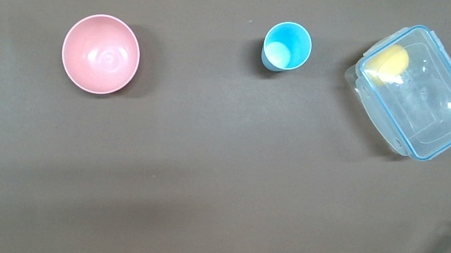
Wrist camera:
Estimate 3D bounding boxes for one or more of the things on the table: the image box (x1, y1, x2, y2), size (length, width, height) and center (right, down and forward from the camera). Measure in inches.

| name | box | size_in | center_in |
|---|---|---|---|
| blue cup | [262, 22, 312, 72] | [3.2, 2.9, 2.5] | [4.0, -5.1, 23.0] |
| pink bowl | [62, 14, 140, 94] | [5.2, 5.1, 1.6] | [-8.7, -5.0, 22.6] |

